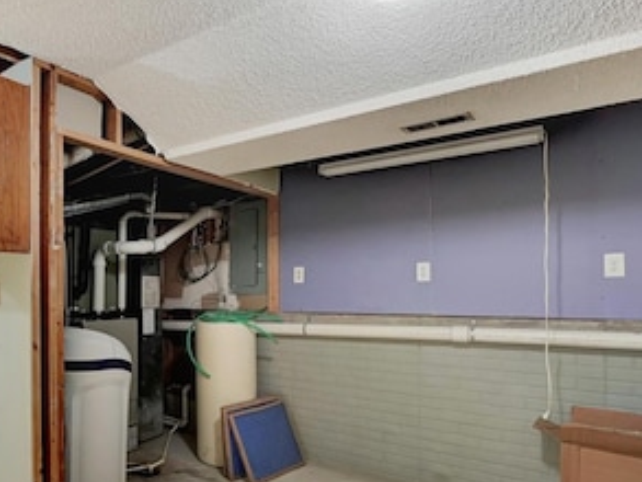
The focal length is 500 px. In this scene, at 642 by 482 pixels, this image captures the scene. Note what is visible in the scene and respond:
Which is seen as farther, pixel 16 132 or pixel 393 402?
pixel 393 402

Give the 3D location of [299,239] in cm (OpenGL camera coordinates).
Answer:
(-22, -1, -380)

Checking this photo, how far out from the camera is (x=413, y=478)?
10.8ft

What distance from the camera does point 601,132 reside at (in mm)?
3149

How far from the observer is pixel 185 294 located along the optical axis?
428 cm

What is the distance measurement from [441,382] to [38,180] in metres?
2.60

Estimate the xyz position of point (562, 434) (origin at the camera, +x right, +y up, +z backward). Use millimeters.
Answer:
(1108, -984, -2815)

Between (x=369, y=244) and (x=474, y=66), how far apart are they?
1.58m

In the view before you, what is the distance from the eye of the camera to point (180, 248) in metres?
4.31

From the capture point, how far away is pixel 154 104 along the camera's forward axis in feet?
7.65

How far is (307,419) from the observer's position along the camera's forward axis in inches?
141

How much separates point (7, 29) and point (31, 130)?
1.31 ft

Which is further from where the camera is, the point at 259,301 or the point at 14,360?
the point at 259,301

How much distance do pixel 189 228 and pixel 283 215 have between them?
2.40ft

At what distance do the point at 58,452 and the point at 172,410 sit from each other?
232cm

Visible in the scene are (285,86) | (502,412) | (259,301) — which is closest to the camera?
(285,86)

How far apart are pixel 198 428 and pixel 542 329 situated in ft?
7.36

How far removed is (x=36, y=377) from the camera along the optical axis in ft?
6.05

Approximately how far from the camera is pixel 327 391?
357 cm

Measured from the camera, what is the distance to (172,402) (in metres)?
4.17

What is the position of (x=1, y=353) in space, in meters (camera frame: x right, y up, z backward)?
(-1.47, -0.51, -1.95)

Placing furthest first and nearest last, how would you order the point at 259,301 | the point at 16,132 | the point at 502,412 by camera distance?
the point at 259,301 → the point at 502,412 → the point at 16,132
